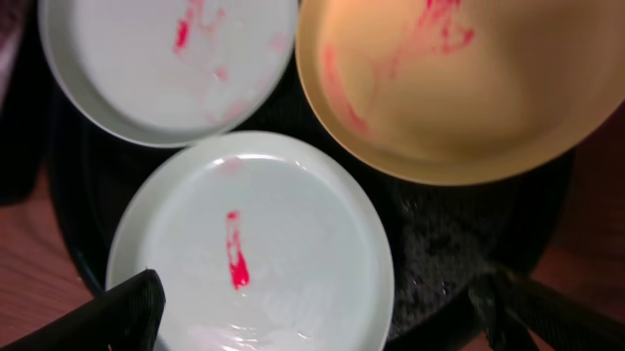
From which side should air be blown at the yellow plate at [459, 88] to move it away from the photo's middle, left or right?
Left
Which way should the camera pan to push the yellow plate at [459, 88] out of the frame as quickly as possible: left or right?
Left
